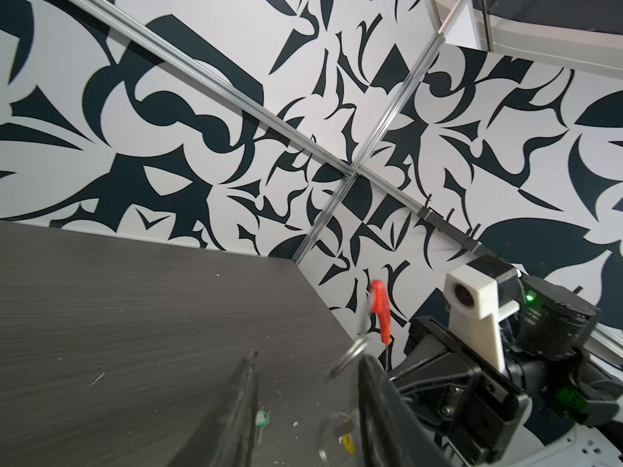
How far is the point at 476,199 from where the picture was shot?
765 millimetres

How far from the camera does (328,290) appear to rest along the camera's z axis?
1.036 meters

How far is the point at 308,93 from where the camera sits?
2.414 feet

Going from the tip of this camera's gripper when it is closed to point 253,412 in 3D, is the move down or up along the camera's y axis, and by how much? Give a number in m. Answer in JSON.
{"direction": "down", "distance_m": 0.024}

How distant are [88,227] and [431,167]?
967 mm

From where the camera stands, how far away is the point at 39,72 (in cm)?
42.2

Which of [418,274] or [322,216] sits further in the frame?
[322,216]

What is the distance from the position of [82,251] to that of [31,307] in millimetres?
152

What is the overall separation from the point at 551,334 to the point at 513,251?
21.40 inches

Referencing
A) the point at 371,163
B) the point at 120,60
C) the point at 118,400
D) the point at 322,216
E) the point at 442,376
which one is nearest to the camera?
the point at 442,376

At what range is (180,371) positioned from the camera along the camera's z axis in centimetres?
45.4

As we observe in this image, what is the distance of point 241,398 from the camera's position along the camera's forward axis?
0.079 meters

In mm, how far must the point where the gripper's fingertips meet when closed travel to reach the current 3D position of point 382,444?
39

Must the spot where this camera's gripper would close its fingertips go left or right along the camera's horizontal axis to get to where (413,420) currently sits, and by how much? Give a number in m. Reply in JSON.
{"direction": "right", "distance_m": 0.027}

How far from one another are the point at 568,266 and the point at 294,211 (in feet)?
2.533

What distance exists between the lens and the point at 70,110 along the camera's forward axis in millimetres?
470

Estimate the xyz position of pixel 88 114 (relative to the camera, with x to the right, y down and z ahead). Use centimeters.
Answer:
(-43.2, -21.5, 48.9)

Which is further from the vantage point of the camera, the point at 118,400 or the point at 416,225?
the point at 416,225

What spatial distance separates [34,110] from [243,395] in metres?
0.644

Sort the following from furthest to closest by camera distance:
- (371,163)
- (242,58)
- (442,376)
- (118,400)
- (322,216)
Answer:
(322,216)
(371,163)
(242,58)
(118,400)
(442,376)

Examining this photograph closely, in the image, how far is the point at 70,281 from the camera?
18.27 inches

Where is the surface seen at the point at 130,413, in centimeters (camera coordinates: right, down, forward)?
(-25.2, 23.3, 36.7)

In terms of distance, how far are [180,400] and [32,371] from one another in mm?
191

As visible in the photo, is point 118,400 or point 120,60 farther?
point 120,60

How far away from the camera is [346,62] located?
0.750 meters

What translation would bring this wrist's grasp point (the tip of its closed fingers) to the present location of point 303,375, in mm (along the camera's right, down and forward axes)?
(-15, 258, 519)

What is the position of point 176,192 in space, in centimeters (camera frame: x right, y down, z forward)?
(-35.5, -10.3, 67.4)
